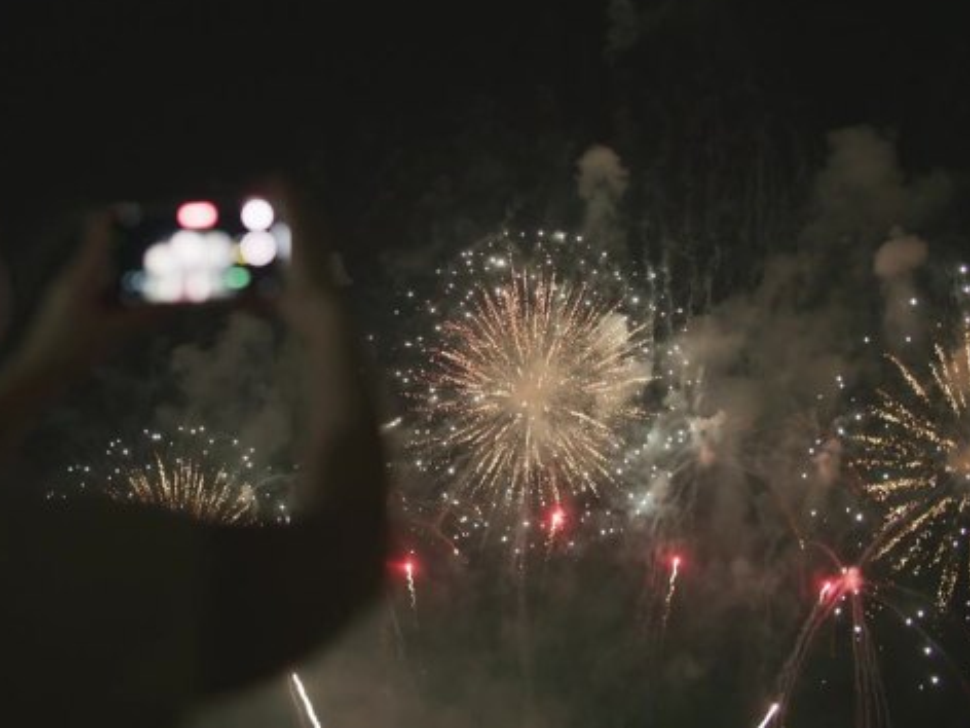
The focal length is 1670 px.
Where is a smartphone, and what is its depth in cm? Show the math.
Pixel: (200, 251)
Edge pixels: (116, 256), (290, 245)
Size in the image = √((290 − 116)² + (256 − 245)²) = 174 px
True size ≈ 14.0 cm
Distance from the camera = focal length × true size / size in the image = 1670 × 14.0 / 174 = 134.4 cm
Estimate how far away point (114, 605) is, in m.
1.13
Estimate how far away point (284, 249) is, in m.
1.34
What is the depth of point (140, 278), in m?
1.29
